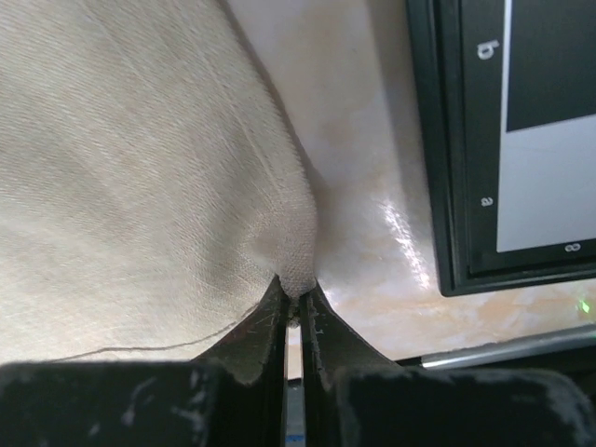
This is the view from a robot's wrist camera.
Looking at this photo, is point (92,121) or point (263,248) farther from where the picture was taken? point (263,248)
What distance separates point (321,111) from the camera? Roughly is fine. ~10 centimeters
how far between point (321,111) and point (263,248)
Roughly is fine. ~5 centimeters
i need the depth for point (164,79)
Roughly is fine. ~10 centimeters
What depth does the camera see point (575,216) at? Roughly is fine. ~9 centimeters
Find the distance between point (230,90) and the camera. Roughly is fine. ~10 centimeters
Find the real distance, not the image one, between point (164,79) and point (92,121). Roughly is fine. ~3 centimeters
